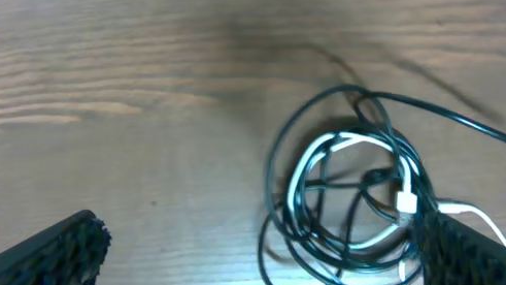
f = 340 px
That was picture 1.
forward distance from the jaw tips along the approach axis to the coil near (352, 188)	161 mm
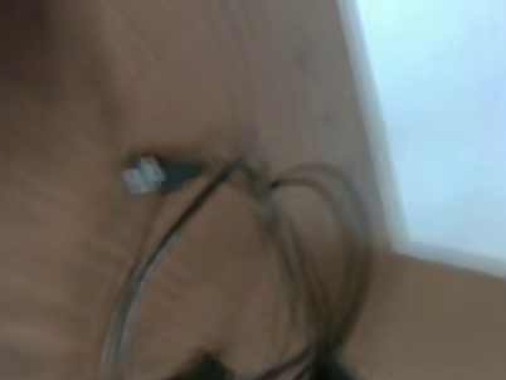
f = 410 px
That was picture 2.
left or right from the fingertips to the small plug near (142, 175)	left
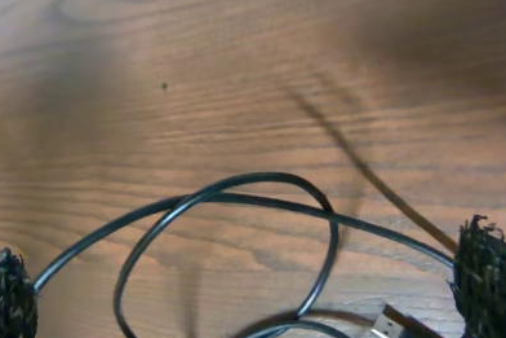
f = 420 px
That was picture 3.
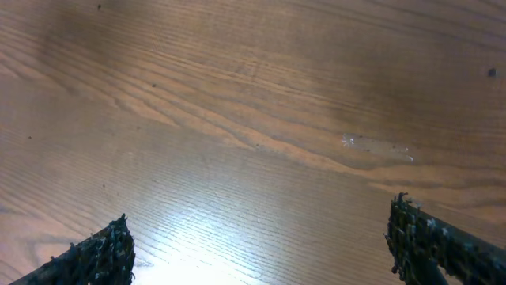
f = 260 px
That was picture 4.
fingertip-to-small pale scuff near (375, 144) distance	259 mm
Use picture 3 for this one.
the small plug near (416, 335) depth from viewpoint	211 mm
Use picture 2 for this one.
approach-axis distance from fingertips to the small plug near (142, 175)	113 mm
